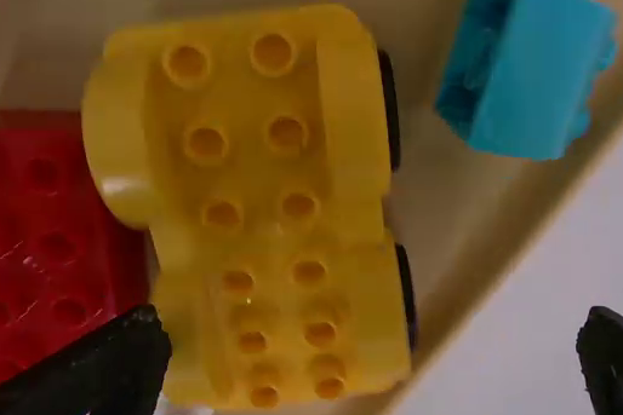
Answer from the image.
> Suppose the image were accidentally flipped top-to-bottom. On which side of centre would the teal block at (533, 67) then be, right or left?
Right.
> Would the test x > width / 2 evaluate to true for the red block at (43, 230)?
No.
> Measuring x from the photo's centre, increasing to the right, is the teal block at (533, 67)'s horizontal error negative or positive?
Positive.
> Scanning the gripper right-to-left across the camera view, does it line up with the red block at (43, 230) after or before crossing where it is now?
After.
